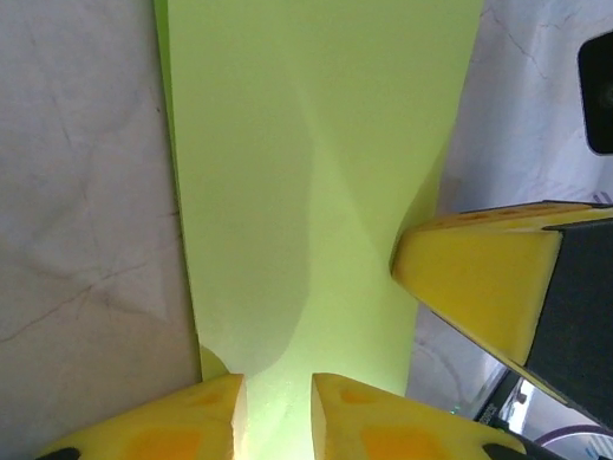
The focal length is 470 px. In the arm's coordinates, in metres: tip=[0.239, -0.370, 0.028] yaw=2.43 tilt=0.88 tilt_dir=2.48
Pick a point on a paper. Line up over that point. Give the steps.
Paper: at (319, 52)
Going straight down, the gripper lands at: (246, 378)
Offset right in the image ≈ 0.020 m
Offset up in the image ≈ 0.064 m
Image right, in the arm's axes = (cos(yaw), sin(yaw)) = (cos(2.43), sin(2.43)) = (-0.757, 0.653)
Image up, in the arm's axes = (-sin(yaw), cos(yaw)) = (-0.653, -0.757)
Move = offset right × image right + offset up × image up = 0.020 × (-0.757, 0.653) + 0.064 × (-0.653, -0.757) = (-0.057, -0.035) m
Goal = tip + move = (0.239, -0.370) + (-0.057, -0.035) = (0.182, -0.405) m
Length of the move = √((-0.057)² + (-0.035)²) = 0.067 m
Already lined up (within 0.02 m)? 0.067 ≥ 0.02, so no
